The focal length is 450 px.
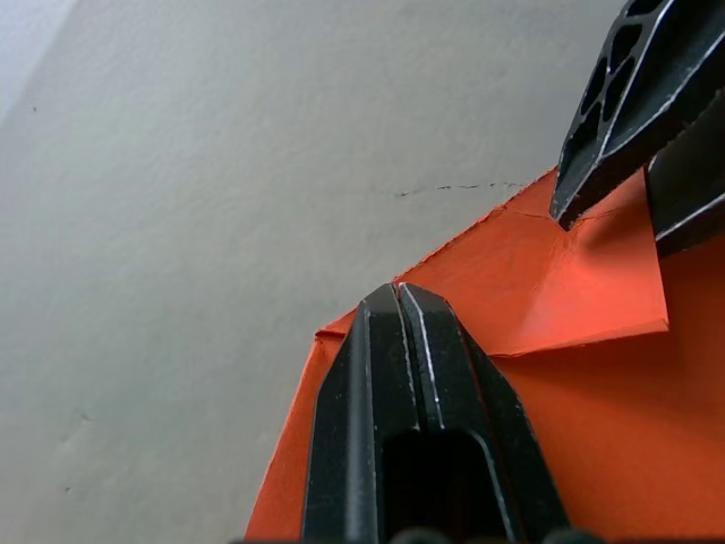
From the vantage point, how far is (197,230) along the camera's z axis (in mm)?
124

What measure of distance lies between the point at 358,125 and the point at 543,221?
0.195ft

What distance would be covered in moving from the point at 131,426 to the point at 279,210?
0.211ft

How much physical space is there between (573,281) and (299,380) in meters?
0.07

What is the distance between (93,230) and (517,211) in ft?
0.39

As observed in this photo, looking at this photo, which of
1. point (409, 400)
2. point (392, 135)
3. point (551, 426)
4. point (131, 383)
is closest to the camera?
point (409, 400)

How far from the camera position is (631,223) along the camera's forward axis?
9.4 centimetres

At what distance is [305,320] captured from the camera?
0.11 m

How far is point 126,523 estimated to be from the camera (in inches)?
3.69

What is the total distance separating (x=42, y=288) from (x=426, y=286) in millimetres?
105

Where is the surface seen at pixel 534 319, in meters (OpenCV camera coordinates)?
(0.037, 0.011, 0.097)

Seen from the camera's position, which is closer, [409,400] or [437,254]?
[409,400]

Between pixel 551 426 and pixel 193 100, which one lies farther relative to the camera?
pixel 193 100

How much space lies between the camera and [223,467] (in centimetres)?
9.5

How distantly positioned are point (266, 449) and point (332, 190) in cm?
6.8

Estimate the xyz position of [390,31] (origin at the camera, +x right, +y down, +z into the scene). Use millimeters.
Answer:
(9, -79, 146)

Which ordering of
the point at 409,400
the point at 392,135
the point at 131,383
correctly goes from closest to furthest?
the point at 409,400 → the point at 131,383 → the point at 392,135

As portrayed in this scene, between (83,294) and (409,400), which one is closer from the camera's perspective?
(409,400)

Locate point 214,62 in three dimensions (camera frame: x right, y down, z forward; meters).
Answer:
(-0.050, -0.070, 0.150)

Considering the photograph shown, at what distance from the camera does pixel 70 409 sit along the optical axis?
0.11 meters

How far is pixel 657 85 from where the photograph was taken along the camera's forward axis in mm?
77

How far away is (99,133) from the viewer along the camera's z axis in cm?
14.4

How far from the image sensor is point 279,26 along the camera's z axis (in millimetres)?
154
